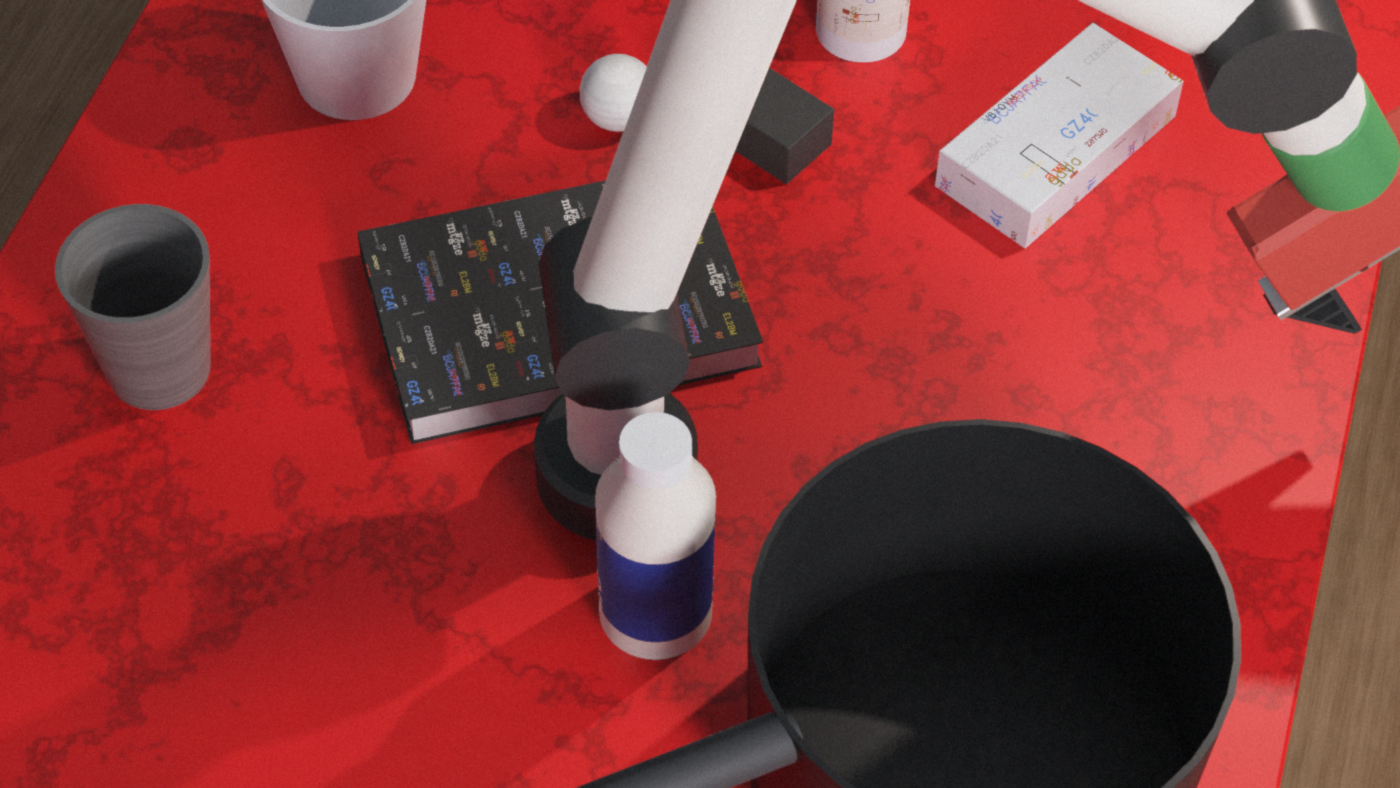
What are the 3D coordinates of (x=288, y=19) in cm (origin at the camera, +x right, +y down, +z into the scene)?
(-20.4, -18.6, 131.9)

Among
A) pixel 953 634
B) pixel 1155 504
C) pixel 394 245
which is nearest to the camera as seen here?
pixel 1155 504

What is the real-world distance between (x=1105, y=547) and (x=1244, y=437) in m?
0.141

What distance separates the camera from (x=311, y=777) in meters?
1.161

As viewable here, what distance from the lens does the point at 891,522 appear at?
3.880 ft

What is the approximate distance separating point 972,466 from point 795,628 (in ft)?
0.364

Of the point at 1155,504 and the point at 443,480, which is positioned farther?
the point at 443,480

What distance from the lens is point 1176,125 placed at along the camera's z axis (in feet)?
4.569

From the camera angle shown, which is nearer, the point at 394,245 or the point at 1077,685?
the point at 1077,685

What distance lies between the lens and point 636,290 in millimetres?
1106

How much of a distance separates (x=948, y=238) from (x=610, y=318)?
287 millimetres

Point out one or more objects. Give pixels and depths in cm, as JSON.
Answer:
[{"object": "bottle", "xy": [655, 541], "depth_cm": 112.1}, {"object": "box", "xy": [1058, 134], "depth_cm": 134.9}]

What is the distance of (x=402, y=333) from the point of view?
127.9 cm

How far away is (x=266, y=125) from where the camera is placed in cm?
138.4

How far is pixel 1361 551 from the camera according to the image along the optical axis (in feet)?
6.698

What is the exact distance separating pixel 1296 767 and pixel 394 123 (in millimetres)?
904

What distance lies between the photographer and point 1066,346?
1.306m

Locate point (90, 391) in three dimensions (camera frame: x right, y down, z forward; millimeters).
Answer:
(-294, -1, 1282)
